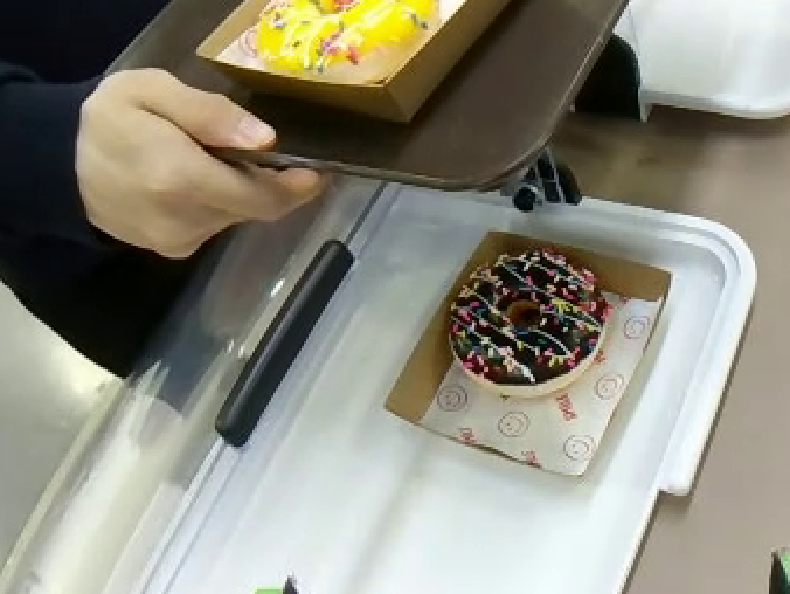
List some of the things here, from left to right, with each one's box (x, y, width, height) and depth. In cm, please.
1. cardboard food box: [386, 232, 285, 245], 47.7 cm
2. chocolate donut with sprinkles: [449, 248, 161, 150], 49.5 cm

